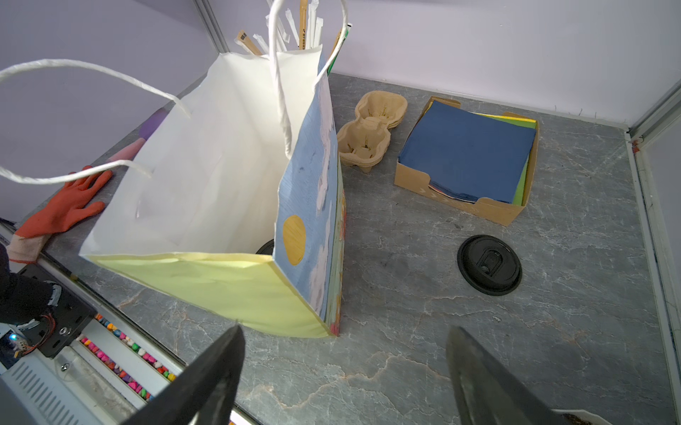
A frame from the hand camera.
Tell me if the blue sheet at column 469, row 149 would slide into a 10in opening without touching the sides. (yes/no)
Yes.
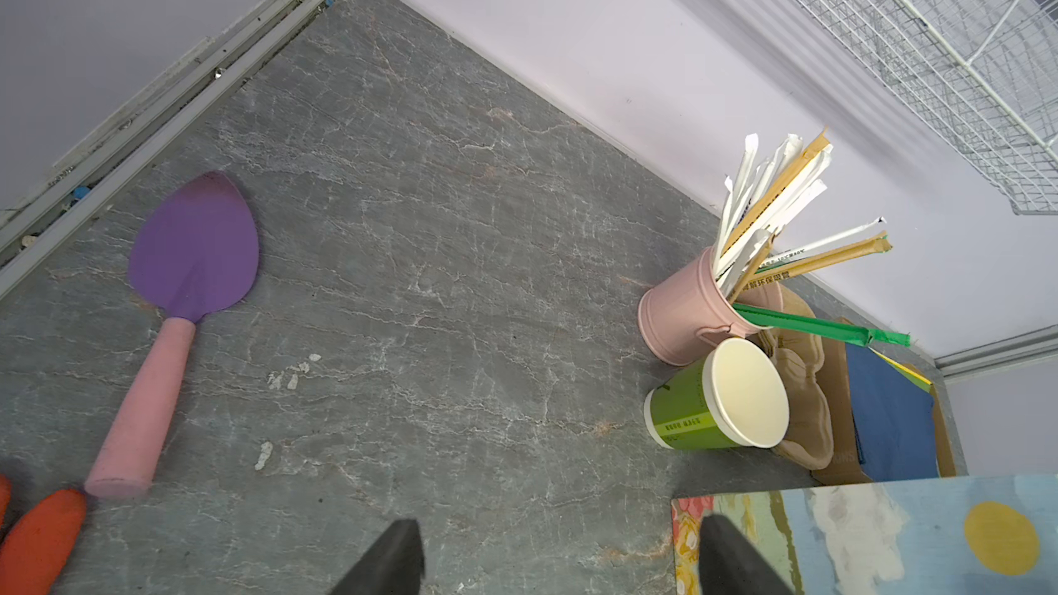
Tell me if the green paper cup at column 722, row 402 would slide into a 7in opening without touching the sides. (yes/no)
Yes.
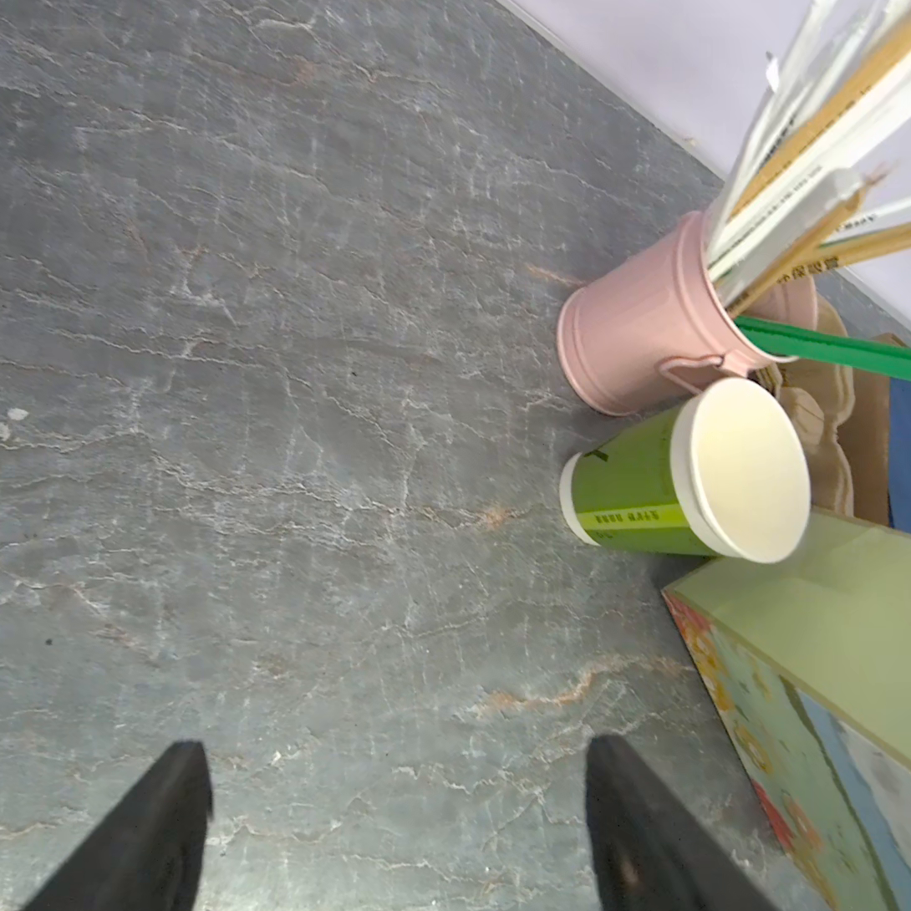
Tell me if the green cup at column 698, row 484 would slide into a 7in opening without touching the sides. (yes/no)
Yes.
